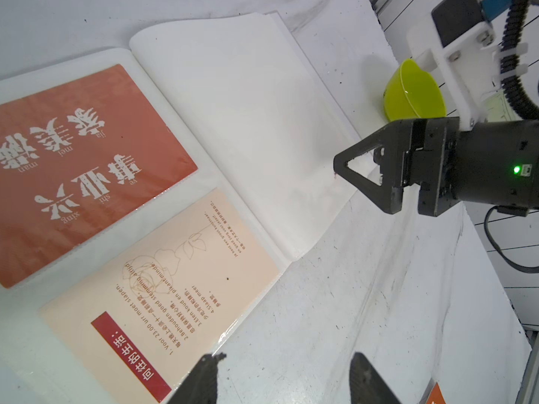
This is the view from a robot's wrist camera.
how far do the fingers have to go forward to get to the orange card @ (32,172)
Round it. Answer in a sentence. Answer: The along-axis distance from the fingertips to the orange card @ (32,172) works out to 4 inches.
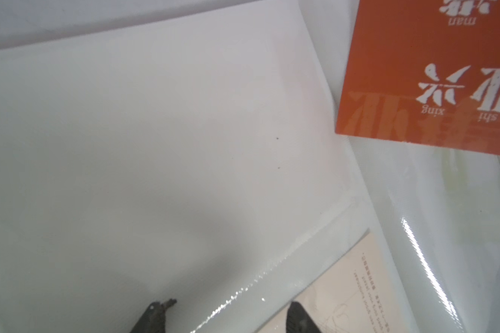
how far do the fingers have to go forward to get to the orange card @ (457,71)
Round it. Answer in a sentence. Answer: The along-axis distance from the fingertips to the orange card @ (457,71) works out to 3 inches.
